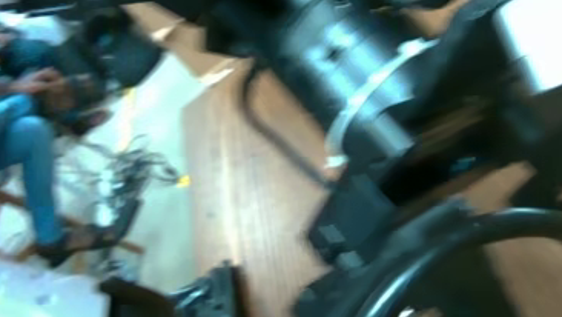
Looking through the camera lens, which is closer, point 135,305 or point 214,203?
point 135,305

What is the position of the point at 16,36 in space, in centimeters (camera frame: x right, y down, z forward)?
(-173.8, -80.3, 358.4)

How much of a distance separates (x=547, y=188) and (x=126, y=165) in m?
2.928

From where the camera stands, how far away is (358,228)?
14.3 centimetres

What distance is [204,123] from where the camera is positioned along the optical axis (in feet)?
2.615

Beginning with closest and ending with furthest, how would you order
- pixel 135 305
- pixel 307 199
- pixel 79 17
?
pixel 79 17, pixel 135 305, pixel 307 199

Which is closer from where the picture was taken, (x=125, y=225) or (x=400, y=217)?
(x=400, y=217)

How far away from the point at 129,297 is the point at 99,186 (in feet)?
9.177

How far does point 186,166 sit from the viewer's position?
748mm

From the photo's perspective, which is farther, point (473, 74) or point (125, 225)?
point (125, 225)

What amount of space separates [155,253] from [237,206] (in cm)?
175.7

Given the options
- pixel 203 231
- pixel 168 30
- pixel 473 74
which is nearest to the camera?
pixel 473 74

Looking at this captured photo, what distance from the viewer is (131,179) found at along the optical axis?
281.8 centimetres

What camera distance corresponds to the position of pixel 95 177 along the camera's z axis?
10.064 feet

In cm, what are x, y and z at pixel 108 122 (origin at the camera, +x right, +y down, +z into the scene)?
(-115.6, -23.9, 357.2)

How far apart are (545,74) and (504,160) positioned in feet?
0.143

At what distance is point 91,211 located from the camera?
2.818 m

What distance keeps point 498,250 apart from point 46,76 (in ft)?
6.511

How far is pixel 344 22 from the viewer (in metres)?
0.169

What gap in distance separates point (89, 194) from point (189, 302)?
262.5 centimetres

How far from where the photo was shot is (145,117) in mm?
3227

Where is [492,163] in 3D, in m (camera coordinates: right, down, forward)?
(0.070, 0.002, 0.159)

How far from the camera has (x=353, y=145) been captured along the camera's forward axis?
0.149 meters
